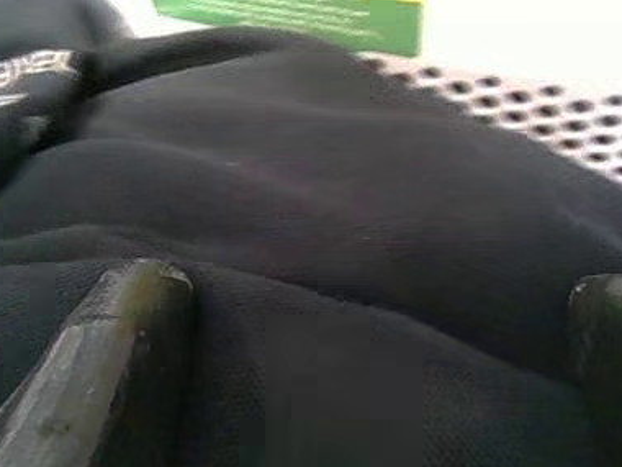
The camera is separated from the spot at (292, 464) by 8.0 centimetres.
The spot at (446, 403) has a depth from the camera of 8.5 centimetres.
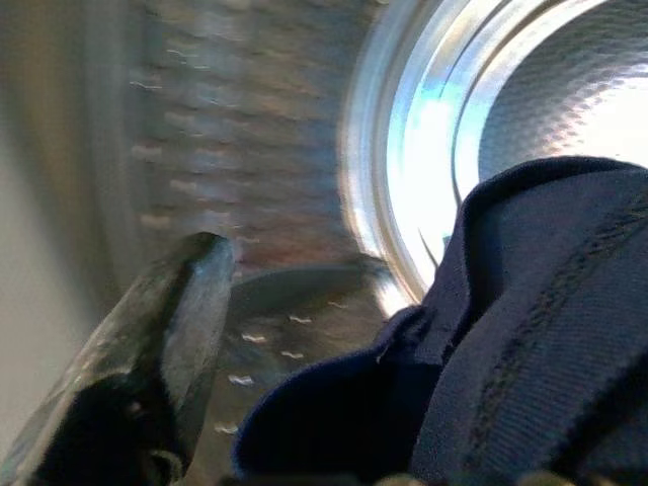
The camera is separated from the spot at (484, 458) by 5.6 centimetres.
The navy garment seen at (527, 334) has a depth from the camera of 5.8 centimetres.
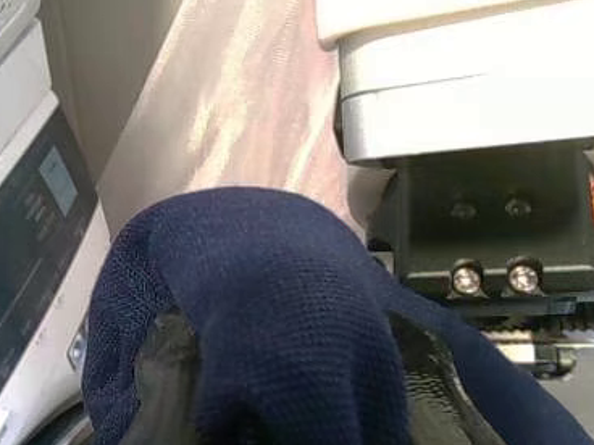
The camera is separated from the spot at (536, 63) by 8.8 centimetres.
The spot at (586, 60) has a depth from the camera of 8.7 centimetres.
